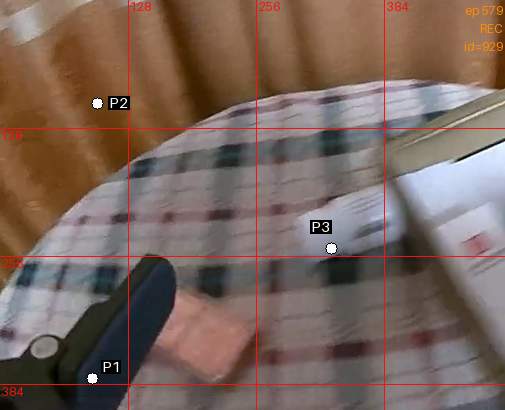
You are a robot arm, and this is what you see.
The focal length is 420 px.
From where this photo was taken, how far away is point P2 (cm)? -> About 47.2cm
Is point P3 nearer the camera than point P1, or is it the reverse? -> Point P1
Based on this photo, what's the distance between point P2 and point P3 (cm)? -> About 36.5cm
